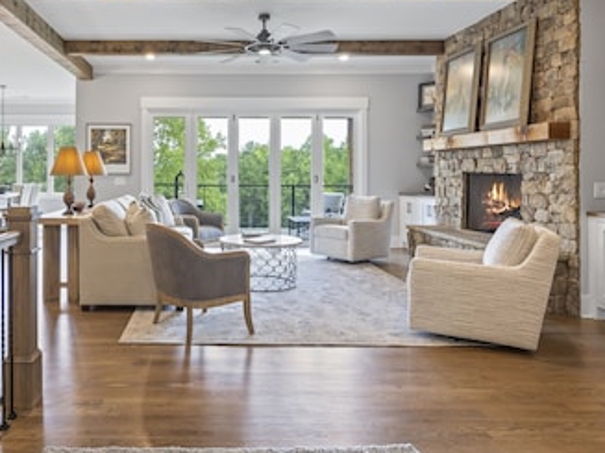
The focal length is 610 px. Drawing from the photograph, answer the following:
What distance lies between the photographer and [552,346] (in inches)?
175

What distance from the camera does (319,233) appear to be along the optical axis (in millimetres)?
7775

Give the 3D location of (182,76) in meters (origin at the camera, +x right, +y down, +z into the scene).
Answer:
(-1.72, -2.14, 8.43)

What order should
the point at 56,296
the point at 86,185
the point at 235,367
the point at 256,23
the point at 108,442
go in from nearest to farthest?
the point at 108,442 → the point at 235,367 → the point at 56,296 → the point at 256,23 → the point at 86,185

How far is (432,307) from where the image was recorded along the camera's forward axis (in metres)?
4.36

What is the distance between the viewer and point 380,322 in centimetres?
480

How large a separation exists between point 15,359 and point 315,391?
5.06 ft

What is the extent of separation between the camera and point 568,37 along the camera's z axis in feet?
16.9

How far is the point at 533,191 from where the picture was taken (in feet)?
18.8

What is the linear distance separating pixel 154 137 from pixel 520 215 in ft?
16.0

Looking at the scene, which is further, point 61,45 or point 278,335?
point 61,45

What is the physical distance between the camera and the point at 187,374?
3489 mm

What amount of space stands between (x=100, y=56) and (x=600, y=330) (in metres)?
5.67

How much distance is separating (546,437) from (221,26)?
481cm

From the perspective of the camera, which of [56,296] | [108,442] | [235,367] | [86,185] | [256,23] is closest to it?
[108,442]

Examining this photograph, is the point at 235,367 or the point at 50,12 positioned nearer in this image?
the point at 235,367

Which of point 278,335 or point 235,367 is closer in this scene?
point 235,367

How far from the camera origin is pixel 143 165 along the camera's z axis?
27.5 ft

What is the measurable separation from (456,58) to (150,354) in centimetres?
489

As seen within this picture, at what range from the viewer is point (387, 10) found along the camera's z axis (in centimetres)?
590

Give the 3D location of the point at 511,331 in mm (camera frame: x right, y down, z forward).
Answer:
(1269, 641, 4200)

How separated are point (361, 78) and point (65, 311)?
227 inches

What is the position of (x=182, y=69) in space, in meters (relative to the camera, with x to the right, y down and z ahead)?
(-1.69, -2.21, 8.29)
